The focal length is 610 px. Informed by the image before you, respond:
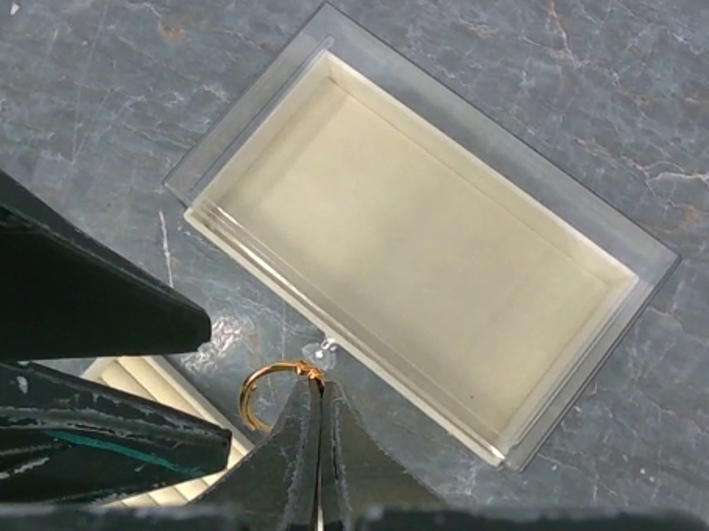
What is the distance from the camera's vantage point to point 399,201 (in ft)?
1.249

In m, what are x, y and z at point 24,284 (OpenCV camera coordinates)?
(-0.074, 0.004, 0.133)

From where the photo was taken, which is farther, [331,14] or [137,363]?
[137,363]

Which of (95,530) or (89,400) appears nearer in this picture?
(95,530)

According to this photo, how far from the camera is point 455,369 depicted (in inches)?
14.11

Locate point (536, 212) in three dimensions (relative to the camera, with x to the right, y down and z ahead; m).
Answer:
(0.104, -0.030, 0.356)

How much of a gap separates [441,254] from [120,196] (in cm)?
23.0

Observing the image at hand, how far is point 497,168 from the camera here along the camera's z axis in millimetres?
350

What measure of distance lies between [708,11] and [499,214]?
9.11 inches

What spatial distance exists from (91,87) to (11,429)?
406mm

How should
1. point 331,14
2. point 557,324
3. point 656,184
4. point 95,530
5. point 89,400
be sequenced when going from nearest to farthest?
point 95,530 < point 89,400 < point 331,14 < point 557,324 < point 656,184

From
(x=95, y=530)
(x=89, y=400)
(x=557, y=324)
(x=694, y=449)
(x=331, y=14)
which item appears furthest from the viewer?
(x=694, y=449)

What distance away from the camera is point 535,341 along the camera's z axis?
36.1 centimetres

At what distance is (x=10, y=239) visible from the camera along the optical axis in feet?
0.408

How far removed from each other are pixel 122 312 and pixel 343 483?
8.6 centimetres

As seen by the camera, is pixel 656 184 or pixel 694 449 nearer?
pixel 694 449

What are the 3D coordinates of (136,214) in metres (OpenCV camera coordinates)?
(-0.154, -0.036, 0.428)

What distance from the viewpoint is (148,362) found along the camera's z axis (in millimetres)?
378

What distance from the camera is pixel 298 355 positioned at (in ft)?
1.326

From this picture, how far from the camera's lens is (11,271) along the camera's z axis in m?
0.130

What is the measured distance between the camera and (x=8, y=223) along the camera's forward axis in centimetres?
12.2

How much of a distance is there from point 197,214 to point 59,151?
0.521ft

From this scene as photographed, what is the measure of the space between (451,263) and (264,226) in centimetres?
11.7
